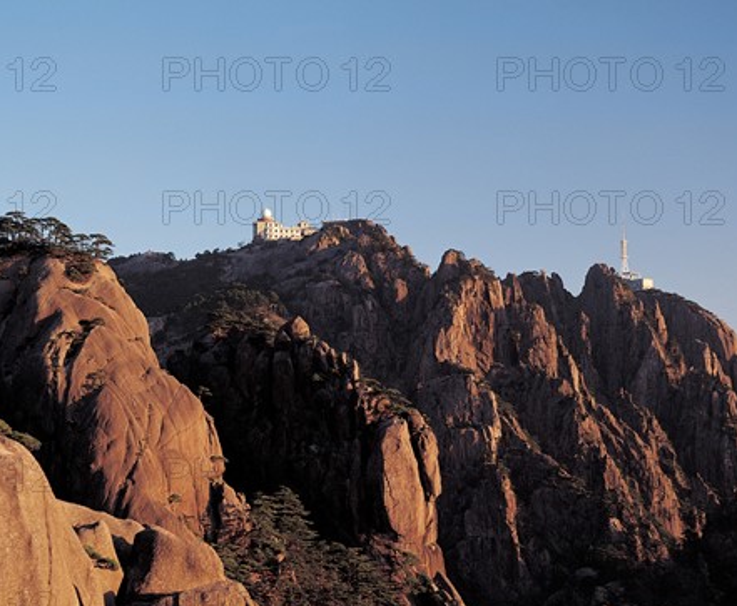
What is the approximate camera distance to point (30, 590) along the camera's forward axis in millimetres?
46940

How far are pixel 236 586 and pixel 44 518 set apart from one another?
32.0 feet

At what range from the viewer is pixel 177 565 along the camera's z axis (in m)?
56.9

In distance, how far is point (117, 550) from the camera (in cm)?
5822

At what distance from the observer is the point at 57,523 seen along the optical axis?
50.1 metres

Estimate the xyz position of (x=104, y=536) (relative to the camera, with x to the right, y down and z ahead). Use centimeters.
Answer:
(-1142, 1012, 5632)

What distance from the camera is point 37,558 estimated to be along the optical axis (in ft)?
157

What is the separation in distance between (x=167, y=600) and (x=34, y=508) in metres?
7.33

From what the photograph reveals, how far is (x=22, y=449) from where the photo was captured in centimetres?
5116

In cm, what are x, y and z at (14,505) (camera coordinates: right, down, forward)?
(-1306, 745, 4792)

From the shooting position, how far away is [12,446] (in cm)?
5090

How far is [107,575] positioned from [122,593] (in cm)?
101

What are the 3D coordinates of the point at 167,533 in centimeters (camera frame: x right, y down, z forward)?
(-911, 1048, 5924)

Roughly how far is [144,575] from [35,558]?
8702 mm

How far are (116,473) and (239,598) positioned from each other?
2648 cm

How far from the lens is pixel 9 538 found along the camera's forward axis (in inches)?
1855

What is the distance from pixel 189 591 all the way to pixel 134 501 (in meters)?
26.5

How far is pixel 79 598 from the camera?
49060 millimetres
